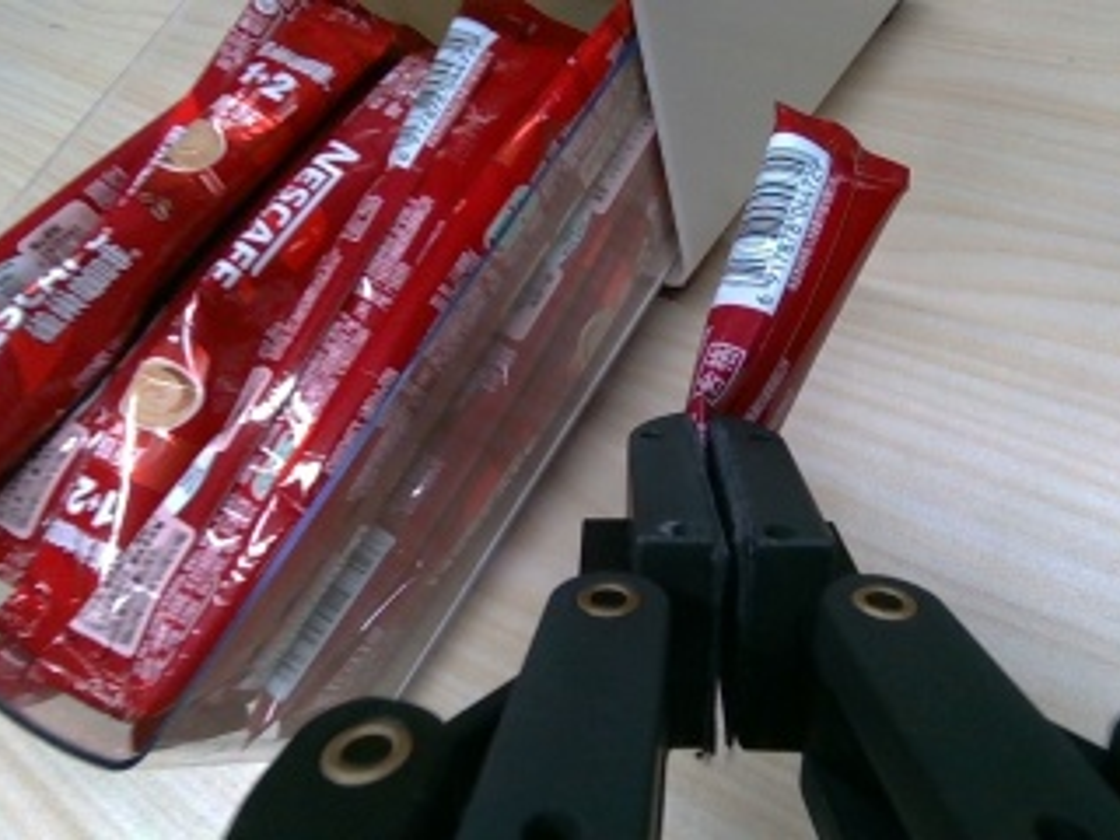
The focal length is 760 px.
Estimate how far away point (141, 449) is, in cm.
14.2
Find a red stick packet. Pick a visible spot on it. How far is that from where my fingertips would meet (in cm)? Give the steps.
Where the fingertips would meet: at (681, 478), depth ≈ 11.2 cm
Red stick packet: at (831, 187), depth ≈ 10.8 cm
Ahead = object depth - fingertip depth = 10.8 - 11.2 = -0.4 cm
Right of the fingertips ≈ 2.1 cm
Down from the fingertips ≈ -4.2 cm
Distance = √(ahead² + right² + down²) = √((-0.4)² + 2.1² + (-4.2)²) = 4.7 cm
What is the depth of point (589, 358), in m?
0.168
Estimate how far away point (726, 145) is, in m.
0.171
